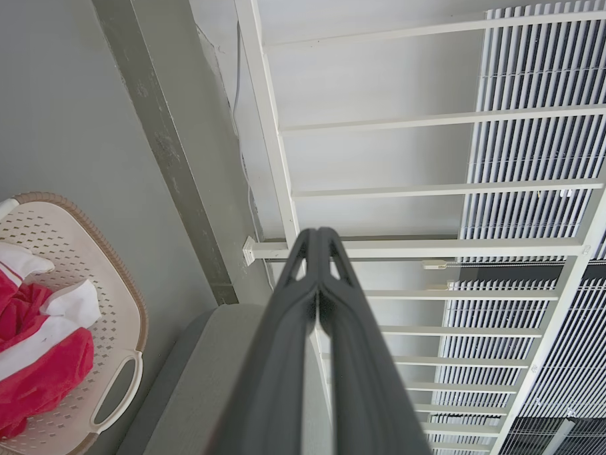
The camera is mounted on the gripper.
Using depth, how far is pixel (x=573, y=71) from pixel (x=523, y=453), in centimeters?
Around 182 cm
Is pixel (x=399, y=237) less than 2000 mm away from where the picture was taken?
Yes
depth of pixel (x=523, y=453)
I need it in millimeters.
Around 1577 mm
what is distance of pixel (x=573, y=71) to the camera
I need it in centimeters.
Around 65 cm
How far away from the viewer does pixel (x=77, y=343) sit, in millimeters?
Around 401 mm
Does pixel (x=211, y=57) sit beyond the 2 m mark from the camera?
No
